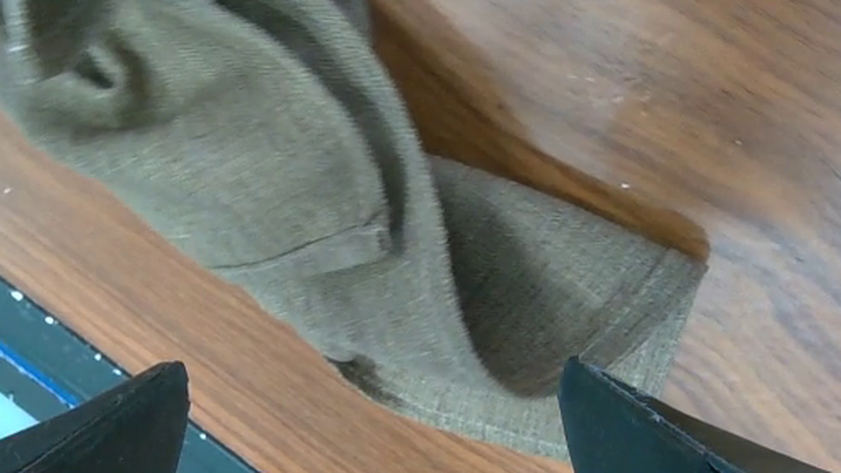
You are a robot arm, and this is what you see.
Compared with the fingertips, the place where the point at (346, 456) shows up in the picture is lower.
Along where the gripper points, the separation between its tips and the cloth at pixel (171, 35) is 4 inches.
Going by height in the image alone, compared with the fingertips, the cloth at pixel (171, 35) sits higher.
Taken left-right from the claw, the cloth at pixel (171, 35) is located 2 inches to the left.
